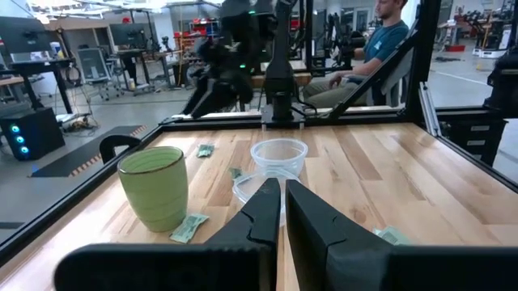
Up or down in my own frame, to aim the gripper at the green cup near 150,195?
Down.
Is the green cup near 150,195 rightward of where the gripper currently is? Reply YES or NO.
NO.
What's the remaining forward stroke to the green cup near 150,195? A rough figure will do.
About 21 centimeters.
